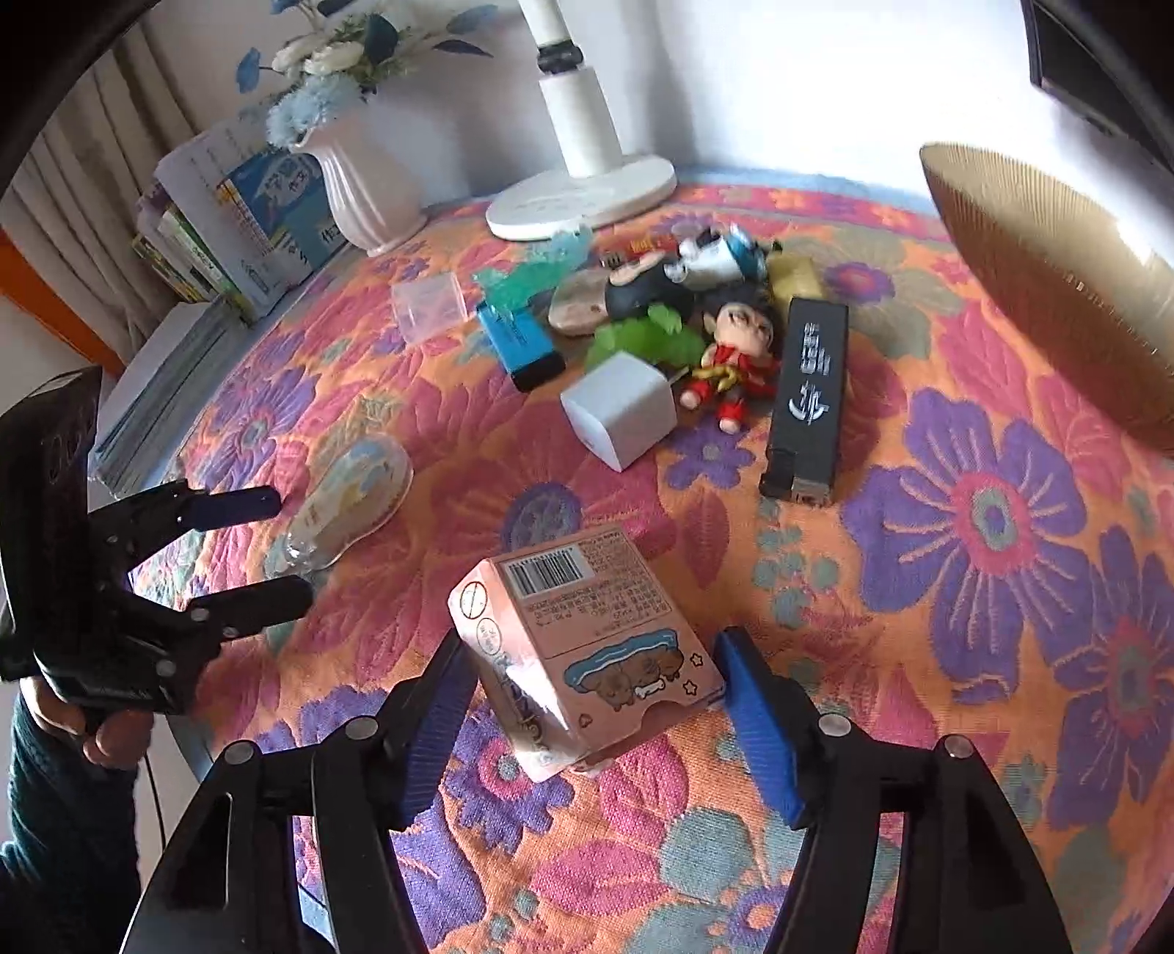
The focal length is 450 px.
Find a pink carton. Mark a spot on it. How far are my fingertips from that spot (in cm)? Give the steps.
Where the fingertips would meet: at (595, 644), depth ≈ 12.9 cm
Pink carton: at (580, 646), depth ≈ 9.6 cm
Ahead = object depth - fingertip depth = 9.6 - 12.9 = -3.3 cm
Right of the fingertips ≈ -0.4 cm
Down from the fingertips ≈ -0.9 cm
Total distance = √(ahead² + right² + down²) = √((-3.3)² + (-0.4)² + (-0.9)²) = 3.4 cm
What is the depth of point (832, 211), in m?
0.220
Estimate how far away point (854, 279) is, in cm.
18.3
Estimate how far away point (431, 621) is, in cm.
14.5
